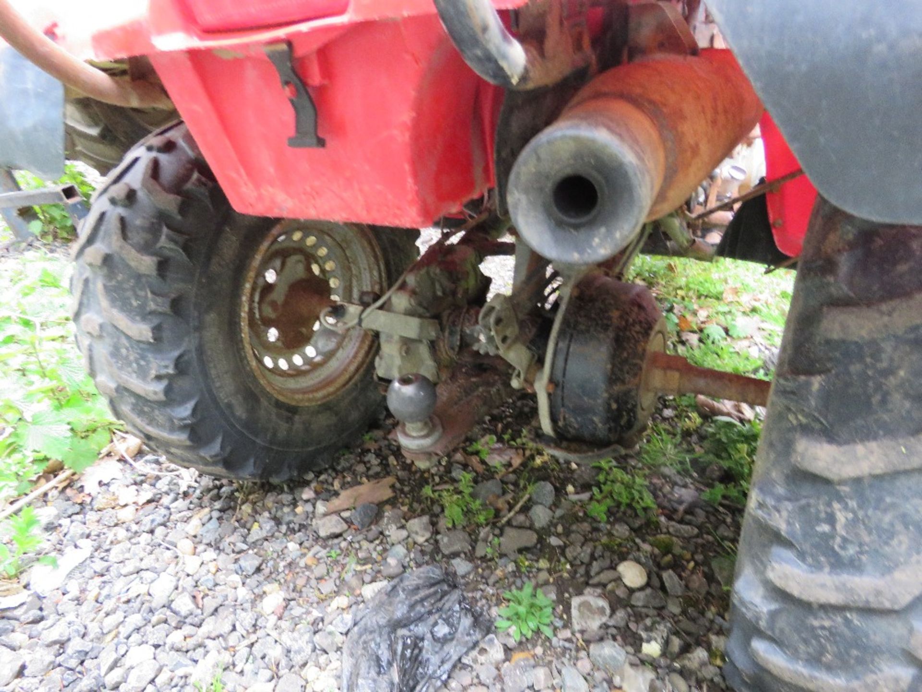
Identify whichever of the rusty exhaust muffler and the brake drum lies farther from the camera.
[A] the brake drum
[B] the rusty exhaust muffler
[A] the brake drum
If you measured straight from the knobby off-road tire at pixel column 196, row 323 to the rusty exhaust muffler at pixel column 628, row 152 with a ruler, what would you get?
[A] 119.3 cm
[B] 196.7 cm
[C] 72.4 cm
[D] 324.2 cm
[C] 72.4 cm
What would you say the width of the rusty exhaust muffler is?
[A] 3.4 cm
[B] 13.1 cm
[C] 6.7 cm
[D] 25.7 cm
[B] 13.1 cm
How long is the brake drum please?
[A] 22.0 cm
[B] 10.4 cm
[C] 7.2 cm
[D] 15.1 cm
[A] 22.0 cm
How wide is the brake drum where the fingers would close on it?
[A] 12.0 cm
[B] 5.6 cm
[A] 12.0 cm
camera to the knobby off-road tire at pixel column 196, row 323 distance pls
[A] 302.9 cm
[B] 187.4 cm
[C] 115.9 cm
[C] 115.9 cm
